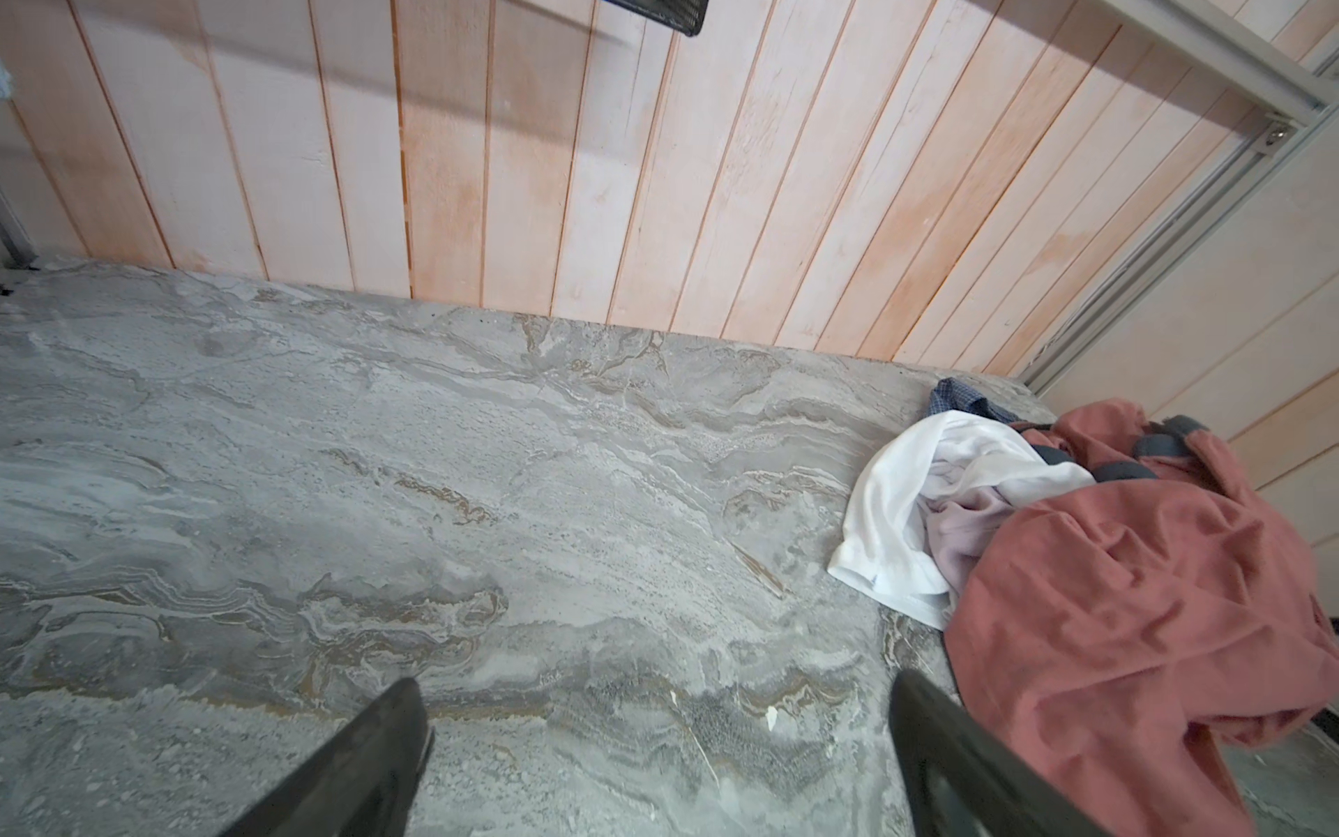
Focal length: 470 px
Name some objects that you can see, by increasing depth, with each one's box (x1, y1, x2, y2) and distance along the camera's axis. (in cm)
red cloth: [946, 400, 1339, 837]; 28.5 cm
white cloth: [828, 411, 1094, 630]; 36.6 cm

